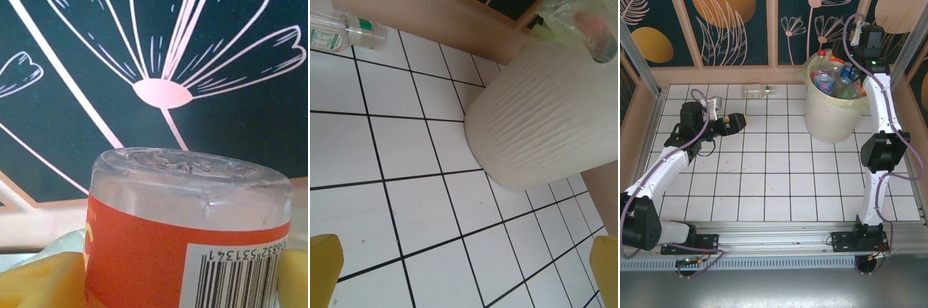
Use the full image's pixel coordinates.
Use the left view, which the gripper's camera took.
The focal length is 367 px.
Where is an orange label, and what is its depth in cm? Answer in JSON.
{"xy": [141, 271], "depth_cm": 8.3}
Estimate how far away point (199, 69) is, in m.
0.249
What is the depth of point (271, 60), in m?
0.240
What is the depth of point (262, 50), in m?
0.234
